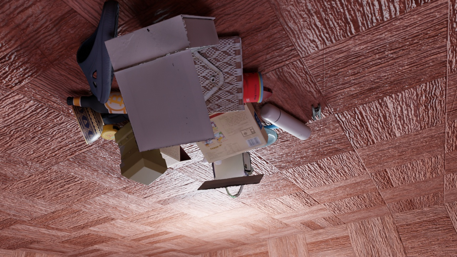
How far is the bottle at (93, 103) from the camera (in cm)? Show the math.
Opposite edges: (67, 102), (124, 102)
Real span across the line of sight ≈ 15.1 cm
Span in pixels = 124 - 67 = 57 px
Focal length ≈ 330 px
Depth = focal length · real span / span in pixels = 330 · 15.1 / 57 = 87.4 cm
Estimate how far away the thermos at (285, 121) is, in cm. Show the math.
Opposite edges: (261, 108), (310, 135)
Real span across the line of sight ≈ 18.1 cm
Span in pixels = √((310 - 261)² + (135 - 108)²) = 56 px
Depth = focal length · real span / span in pixels = 330 · 18.1 / 56 = 106.7 cm
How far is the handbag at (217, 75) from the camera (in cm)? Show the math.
Opposite edges: (220, 37), (220, 112)
Real span across the line of sight ≈ 17.6 cm
Span in pixels = 112 - 37 = 75 px
Depth = focal length · real span / span in pixels = 330 · 17.6 / 75 = 77.4 cm
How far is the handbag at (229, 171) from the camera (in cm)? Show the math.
Opposite edges: (215, 180), (253, 167)
Real span across the line of sight ≈ 15.3 cm
Span in pixels = √((253 - 215)² + (180 - 167)²) = 40 px
Depth = focal length · real span / span in pixels = 330 · 15.3 / 40 = 126.2 cm
